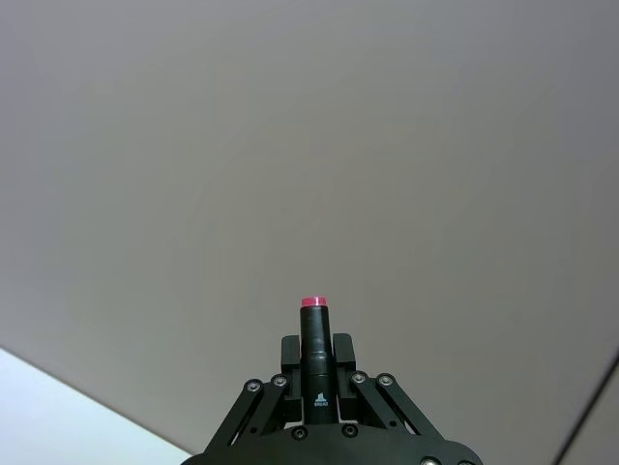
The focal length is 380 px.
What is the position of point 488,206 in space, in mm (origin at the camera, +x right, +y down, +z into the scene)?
(110, -16, 231)

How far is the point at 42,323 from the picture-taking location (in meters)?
0.41

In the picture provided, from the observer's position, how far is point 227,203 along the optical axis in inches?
11.62

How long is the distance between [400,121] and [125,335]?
0.32m

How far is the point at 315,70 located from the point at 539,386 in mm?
252

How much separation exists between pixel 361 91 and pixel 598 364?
0.731 ft

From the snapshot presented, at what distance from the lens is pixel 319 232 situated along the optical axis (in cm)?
27.4

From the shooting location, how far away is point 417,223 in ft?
0.81

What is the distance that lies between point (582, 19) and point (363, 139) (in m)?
0.13

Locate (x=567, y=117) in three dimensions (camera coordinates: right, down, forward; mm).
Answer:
(142, -63, 206)

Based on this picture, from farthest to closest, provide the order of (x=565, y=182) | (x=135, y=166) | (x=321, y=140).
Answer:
(x=135, y=166), (x=321, y=140), (x=565, y=182)

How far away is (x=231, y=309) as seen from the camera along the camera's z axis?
0.32 m

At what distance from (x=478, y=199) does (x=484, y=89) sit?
0.208 feet

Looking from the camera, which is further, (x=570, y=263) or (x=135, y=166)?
(x=135, y=166)

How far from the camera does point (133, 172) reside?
0.32 meters

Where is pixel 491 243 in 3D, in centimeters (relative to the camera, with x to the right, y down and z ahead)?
(11.4, 0.7, 23.5)

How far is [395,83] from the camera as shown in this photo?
0.23 meters

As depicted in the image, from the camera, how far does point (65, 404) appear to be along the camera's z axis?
0.39 meters

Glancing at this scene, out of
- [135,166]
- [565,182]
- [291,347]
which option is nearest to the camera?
[291,347]

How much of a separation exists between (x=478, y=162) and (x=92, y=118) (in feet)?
1.00

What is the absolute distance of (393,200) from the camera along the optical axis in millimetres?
250

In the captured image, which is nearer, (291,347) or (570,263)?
(291,347)
